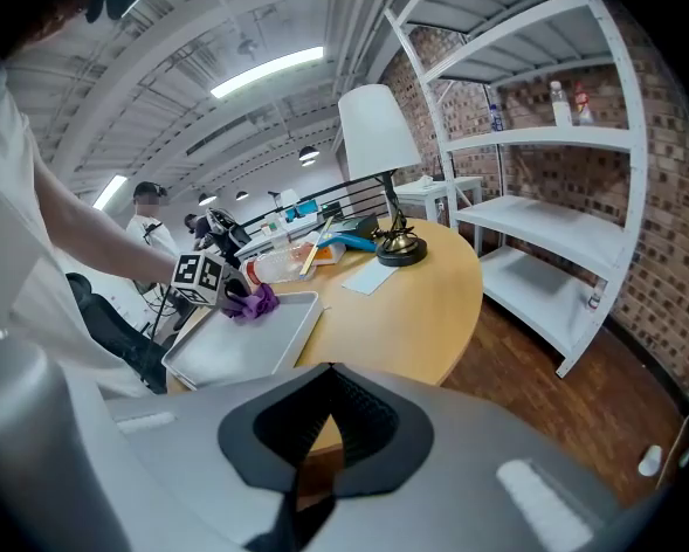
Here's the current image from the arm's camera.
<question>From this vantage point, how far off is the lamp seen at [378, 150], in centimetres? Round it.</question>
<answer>30 centimetres.</answer>
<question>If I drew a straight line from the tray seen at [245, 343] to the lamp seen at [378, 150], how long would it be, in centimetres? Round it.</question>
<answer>47 centimetres.</answer>
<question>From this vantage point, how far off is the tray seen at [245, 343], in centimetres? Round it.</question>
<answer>32 centimetres.</answer>
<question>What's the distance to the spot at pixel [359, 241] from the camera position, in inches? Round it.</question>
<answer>20 inches.</answer>
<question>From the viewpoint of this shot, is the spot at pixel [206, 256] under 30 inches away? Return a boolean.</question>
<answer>True</answer>
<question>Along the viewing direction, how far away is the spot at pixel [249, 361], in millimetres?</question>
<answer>268 millimetres.</answer>
